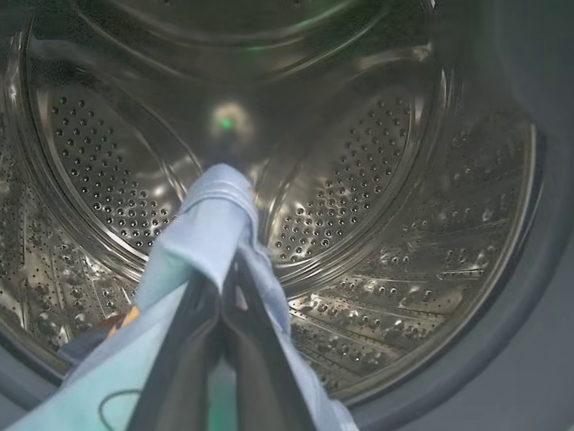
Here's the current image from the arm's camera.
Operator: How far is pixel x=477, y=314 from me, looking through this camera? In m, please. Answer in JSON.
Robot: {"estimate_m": 0.232}
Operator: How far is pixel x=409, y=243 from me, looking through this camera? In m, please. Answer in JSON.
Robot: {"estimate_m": 0.437}
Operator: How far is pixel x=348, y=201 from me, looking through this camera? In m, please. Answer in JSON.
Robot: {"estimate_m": 0.477}
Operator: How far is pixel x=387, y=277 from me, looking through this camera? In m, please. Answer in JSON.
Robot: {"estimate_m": 0.442}
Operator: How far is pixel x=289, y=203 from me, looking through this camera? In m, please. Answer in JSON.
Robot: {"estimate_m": 0.486}
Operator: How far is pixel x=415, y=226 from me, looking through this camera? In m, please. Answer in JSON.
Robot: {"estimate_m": 0.433}
